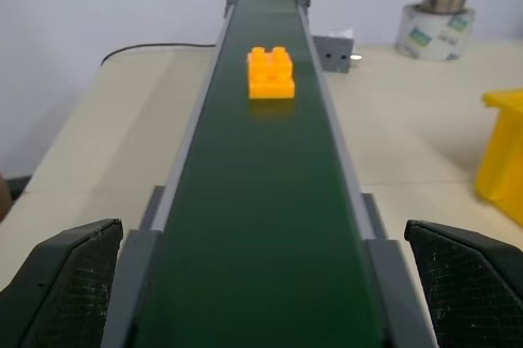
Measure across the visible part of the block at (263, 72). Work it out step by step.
Actual span ≈ 3.1 cm
Endpoints: (247, 72), (293, 72)
Apparent span = 293 − 247 = 46 px
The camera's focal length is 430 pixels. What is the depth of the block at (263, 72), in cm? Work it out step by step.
Distance = focal length × actual span / apparent span = 430 × 3.1 / 46 = 29.0 cm
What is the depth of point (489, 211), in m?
0.306
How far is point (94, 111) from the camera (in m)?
0.469
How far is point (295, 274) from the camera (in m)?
0.143
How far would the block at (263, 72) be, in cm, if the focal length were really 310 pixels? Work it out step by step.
Distance = focal length × actual span / apparent span = 310 × 3.1 / 46 = 20.9 cm
